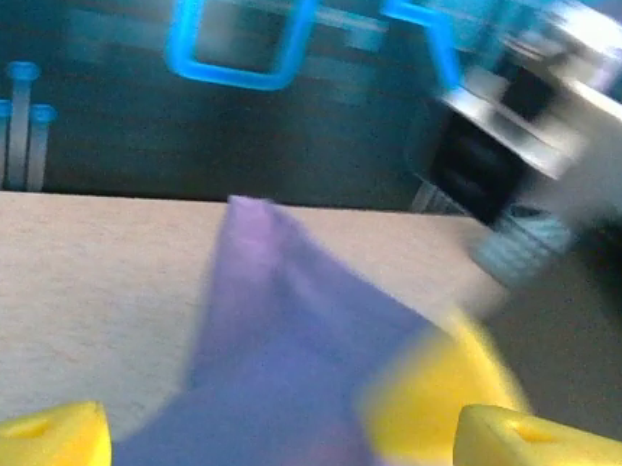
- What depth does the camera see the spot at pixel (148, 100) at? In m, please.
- I'd say 0.548 m.
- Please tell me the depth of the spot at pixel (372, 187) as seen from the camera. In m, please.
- It's roughly 0.743 m from the lens.
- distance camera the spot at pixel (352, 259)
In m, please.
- I'd say 0.650 m.
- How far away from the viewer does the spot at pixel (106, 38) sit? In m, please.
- 0.496 m, roughly.
